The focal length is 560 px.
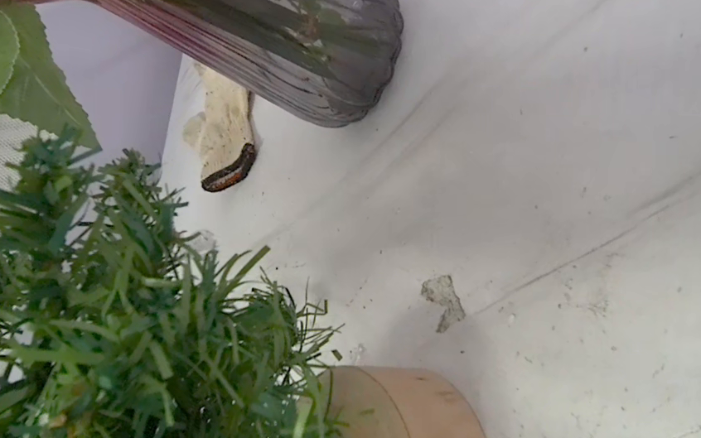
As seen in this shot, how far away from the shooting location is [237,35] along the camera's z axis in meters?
0.320

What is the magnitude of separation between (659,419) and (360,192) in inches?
8.64

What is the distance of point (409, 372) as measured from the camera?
10.96 inches

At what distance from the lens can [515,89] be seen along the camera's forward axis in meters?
0.280

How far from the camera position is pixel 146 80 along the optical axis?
756 millimetres

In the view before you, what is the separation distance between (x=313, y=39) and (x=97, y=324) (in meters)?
0.229

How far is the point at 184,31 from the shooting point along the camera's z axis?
312mm

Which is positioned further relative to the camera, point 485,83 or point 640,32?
point 485,83

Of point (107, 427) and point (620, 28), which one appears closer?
point (107, 427)

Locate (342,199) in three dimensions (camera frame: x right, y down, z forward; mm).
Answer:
(-5, -14, 387)

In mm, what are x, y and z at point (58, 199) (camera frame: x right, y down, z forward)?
(-76, -5, 150)

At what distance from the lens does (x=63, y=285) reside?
0.151 m

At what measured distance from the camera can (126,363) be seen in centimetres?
14.3

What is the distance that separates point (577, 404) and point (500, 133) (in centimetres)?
12.7

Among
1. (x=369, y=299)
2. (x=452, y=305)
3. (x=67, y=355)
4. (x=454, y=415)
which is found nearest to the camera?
(x=67, y=355)

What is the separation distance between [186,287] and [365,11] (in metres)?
0.245

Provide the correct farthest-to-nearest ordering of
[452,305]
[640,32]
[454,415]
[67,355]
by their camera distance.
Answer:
1. [452,305]
2. [454,415]
3. [640,32]
4. [67,355]

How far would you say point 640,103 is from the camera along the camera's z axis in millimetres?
226

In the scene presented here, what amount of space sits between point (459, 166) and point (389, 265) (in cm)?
7.3

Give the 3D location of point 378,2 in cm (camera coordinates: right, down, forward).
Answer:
(1.8, -12.9, 35.0)

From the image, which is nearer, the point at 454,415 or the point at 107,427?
the point at 107,427

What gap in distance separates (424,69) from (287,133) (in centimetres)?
16.1

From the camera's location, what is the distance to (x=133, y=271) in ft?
0.531
